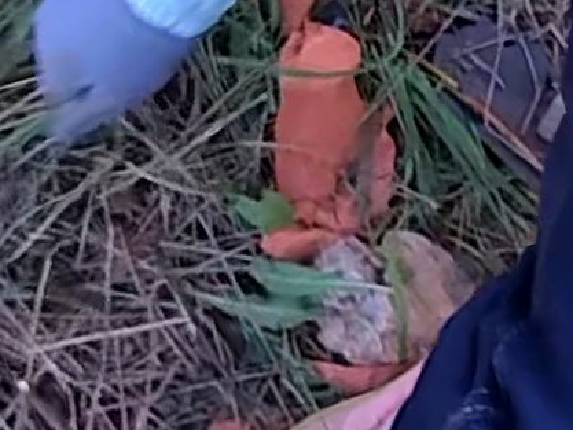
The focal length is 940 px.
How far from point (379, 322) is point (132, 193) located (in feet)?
0.584

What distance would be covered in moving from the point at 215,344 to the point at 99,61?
8.17 inches

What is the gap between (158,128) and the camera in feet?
1.972

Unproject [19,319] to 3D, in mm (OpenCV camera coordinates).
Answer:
(-158, 61, 574)

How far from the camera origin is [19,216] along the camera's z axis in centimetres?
58.3

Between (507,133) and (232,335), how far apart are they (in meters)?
0.233

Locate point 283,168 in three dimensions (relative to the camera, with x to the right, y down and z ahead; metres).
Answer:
(-0.001, -0.032, 0.624)

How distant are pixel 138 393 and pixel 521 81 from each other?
33.4 centimetres

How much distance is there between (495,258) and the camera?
0.627m

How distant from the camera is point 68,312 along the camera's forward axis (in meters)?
0.583

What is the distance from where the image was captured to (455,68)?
2.142 feet

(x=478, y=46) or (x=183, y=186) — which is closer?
(x=183, y=186)

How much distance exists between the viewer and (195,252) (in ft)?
2.010

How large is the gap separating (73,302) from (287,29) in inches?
8.65

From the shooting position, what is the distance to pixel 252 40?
0.617 meters

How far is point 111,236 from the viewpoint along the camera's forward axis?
59.4cm

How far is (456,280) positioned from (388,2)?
20.2 centimetres

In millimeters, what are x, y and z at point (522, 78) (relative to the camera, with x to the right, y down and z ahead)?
(169, -97, 656)

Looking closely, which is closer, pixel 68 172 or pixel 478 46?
pixel 68 172

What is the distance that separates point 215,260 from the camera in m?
0.616

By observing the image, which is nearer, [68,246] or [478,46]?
[68,246]
